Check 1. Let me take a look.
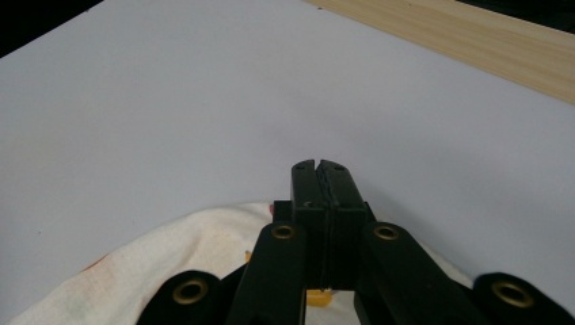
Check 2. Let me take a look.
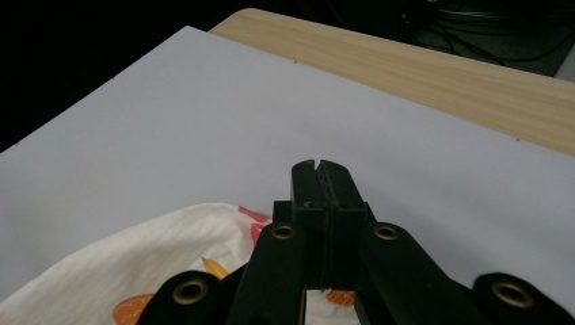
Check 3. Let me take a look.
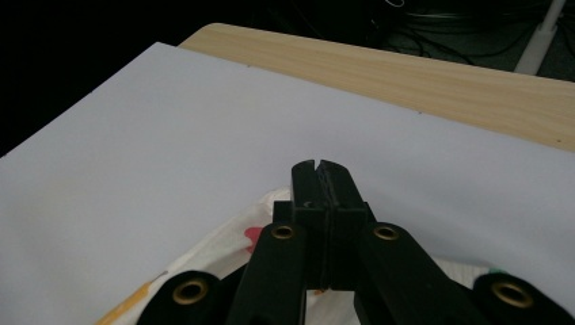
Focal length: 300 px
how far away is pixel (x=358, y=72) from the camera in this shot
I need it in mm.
323
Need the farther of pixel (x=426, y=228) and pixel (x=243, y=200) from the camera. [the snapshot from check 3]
pixel (x=243, y=200)
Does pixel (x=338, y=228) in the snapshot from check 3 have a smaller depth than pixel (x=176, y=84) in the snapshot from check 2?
yes
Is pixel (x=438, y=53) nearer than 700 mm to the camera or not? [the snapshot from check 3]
no
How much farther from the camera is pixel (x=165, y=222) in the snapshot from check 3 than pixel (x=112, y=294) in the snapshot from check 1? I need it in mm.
94
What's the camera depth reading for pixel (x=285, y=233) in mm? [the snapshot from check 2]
74
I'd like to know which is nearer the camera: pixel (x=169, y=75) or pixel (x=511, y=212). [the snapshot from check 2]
pixel (x=511, y=212)
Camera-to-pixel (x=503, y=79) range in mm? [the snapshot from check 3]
266
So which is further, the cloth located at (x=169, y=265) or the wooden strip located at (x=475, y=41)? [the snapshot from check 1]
wooden strip
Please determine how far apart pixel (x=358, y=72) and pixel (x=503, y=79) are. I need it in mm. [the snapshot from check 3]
134
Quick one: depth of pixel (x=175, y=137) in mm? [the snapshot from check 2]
274
